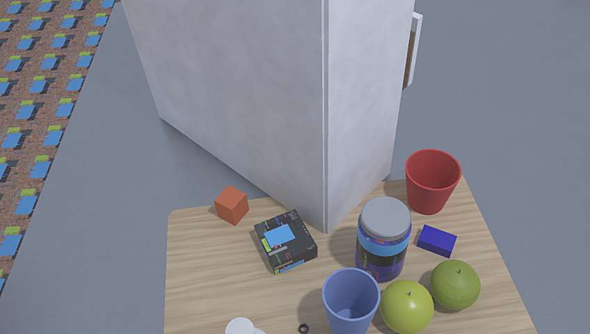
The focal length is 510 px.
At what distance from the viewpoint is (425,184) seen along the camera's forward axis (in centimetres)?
86.0

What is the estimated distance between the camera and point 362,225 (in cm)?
68.3

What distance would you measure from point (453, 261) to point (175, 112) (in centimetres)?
55.5

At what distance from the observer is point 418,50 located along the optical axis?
44.25 inches

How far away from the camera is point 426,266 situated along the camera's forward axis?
76.6cm

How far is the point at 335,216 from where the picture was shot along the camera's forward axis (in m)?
0.798

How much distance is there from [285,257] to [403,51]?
1.112ft

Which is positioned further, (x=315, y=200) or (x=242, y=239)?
(x=242, y=239)

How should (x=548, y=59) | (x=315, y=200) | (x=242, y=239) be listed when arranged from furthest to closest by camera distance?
(x=548, y=59), (x=242, y=239), (x=315, y=200)

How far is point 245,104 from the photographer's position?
0.738m

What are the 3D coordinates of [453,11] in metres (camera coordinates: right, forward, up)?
(0.381, 1.219, 0.374)

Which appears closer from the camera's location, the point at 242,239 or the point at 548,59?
the point at 242,239

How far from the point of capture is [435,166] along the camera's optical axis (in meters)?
0.832

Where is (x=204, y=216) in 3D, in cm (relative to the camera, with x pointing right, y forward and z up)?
(-15.1, 84.8, -8.3)

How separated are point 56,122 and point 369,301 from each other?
2151mm

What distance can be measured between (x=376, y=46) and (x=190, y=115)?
40.7 cm

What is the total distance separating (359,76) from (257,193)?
12.96 inches

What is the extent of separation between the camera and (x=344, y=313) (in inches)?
28.30

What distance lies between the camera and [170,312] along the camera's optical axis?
73.7 centimetres

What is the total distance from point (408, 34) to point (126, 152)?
1.865ft

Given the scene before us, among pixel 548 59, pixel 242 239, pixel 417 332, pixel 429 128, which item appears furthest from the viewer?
pixel 548 59

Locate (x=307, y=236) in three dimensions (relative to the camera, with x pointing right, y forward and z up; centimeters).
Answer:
(2.0, 77.4, -10.7)

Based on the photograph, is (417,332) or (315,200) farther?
(315,200)
